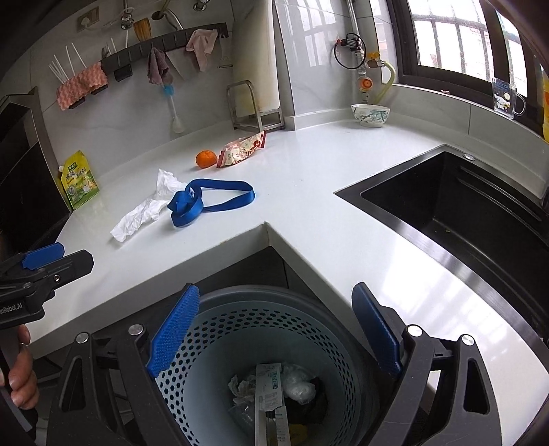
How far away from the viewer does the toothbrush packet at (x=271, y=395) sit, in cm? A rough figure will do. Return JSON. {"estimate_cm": 28}
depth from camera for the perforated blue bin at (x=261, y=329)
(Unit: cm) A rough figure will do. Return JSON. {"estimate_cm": 29}
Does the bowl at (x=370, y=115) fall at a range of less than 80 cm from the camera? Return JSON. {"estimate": true}
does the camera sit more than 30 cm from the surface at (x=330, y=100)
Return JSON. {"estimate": true}
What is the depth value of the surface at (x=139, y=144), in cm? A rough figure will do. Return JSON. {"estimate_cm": 55}
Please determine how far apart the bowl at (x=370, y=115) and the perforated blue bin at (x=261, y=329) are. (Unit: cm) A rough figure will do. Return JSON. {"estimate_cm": 56}
